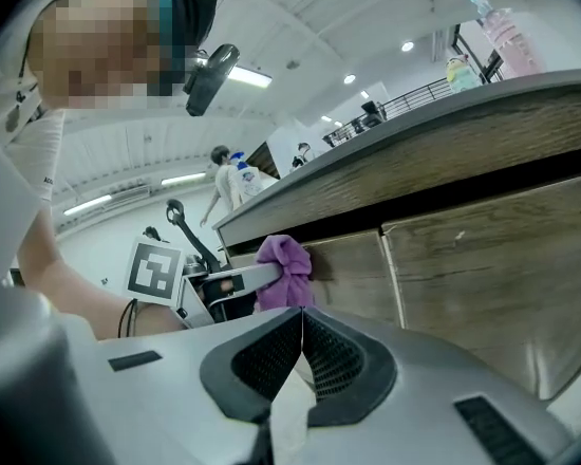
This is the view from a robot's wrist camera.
Q1. the camera and the cloth @ 287,270 less than 300 mm apart?
A1. yep

Q2. At what distance from the camera does the surface at 363,165 appear? Give it in mm. Digits only.
A2. 136

Q3. Is the surface at 187,278 at a shallower depth than the surface at 176,203?
A3. yep

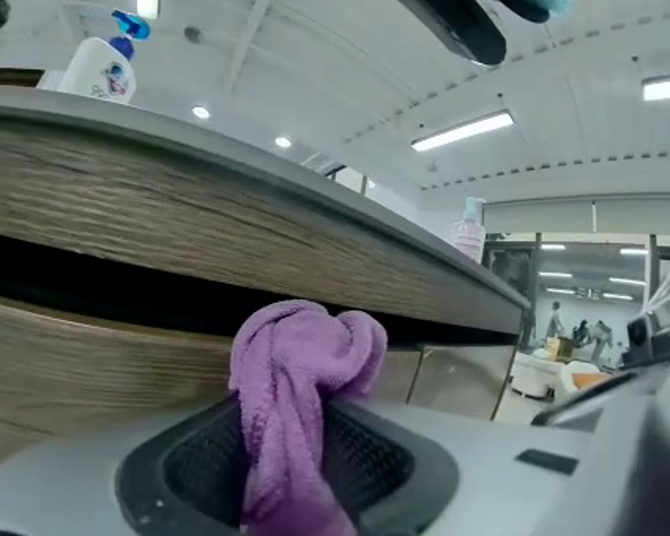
Q4. the camera and the cloth @ 295,456 less than 190 mm apart?
A4. yep

Q5. At what distance from the camera does the wood-grain cabinet door @ 67,344 appear? Give it in mm. Digits only.
A5. 55

Q6. Is the surface at 319,243 at a shallower depth than the surface at 405,265?
A6. yep

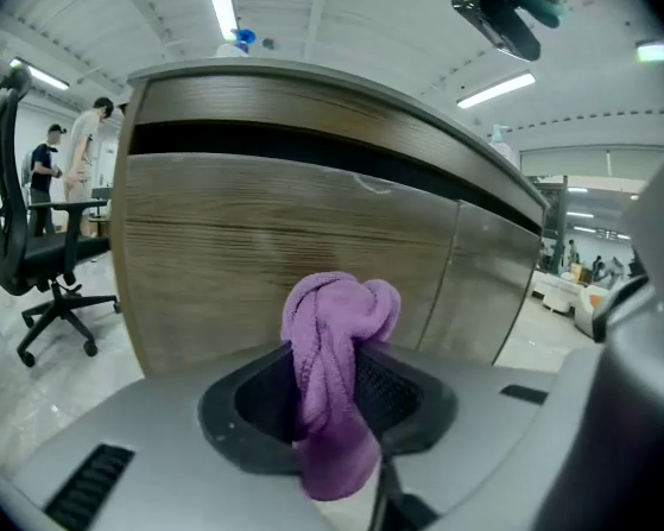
Q7. the camera and the wood cabinet door @ 221,271 less than 300 mm apart?
A7. yep

Q8. At what distance from the camera does the purple cloth @ 335,308 appear? Give it in mm. Digits only.
A8. 94

Q9. Is the surface at 406,94 at a shallower depth than the surface at 367,355?
A9. nope

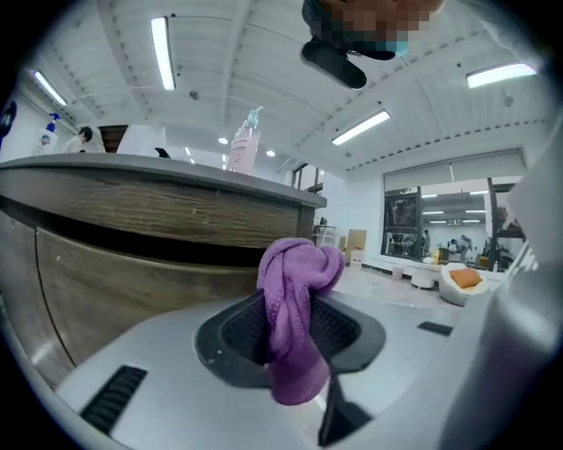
Q10. the camera and the cloth @ 294,316 less than 50 mm apart?
A10. nope

Q11. At what distance from the camera does the bottle @ 244,141 appear? Give it in mm. Digits only.
A11. 202

Q12. Is the surface at 310,150 at a shallower depth than the surface at 290,109?
A12. nope

